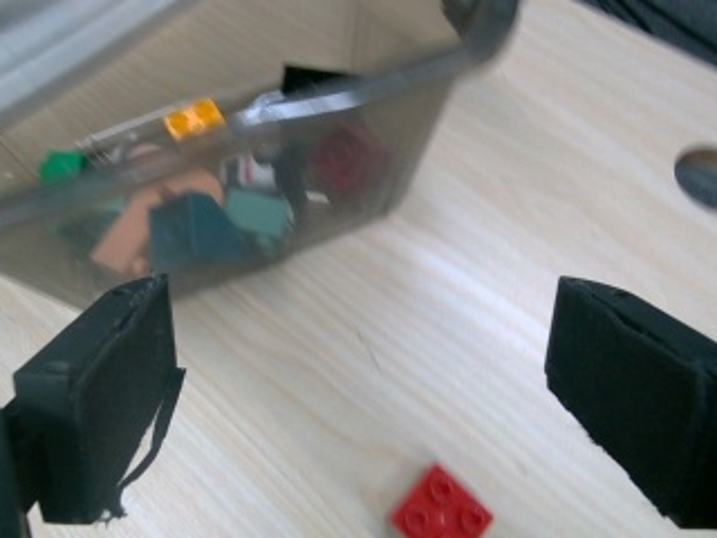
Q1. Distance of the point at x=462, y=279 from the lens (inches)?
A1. Its depth is about 10.7 inches.

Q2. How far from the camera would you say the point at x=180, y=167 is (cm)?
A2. Roughly 14.0 centimeters.

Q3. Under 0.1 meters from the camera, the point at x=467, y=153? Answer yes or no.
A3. No

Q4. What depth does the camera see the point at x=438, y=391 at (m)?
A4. Around 0.247 meters.

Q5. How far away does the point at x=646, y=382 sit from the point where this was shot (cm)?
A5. Somewhere near 7.6 centimeters.

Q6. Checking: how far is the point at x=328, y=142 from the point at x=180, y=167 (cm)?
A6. They're about 6.1 centimeters apart.

